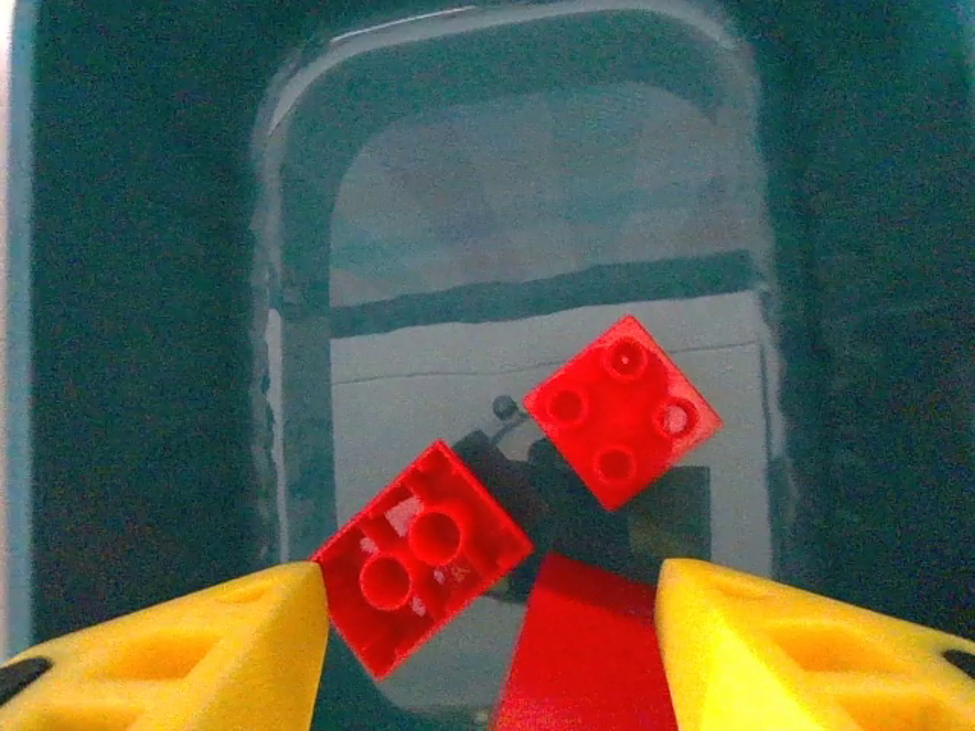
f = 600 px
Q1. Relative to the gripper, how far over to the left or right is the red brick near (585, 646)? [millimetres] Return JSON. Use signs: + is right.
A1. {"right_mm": 19}

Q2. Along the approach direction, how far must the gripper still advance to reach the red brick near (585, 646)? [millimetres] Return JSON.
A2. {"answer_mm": 13}

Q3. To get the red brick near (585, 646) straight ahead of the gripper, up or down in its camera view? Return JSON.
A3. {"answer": "down"}

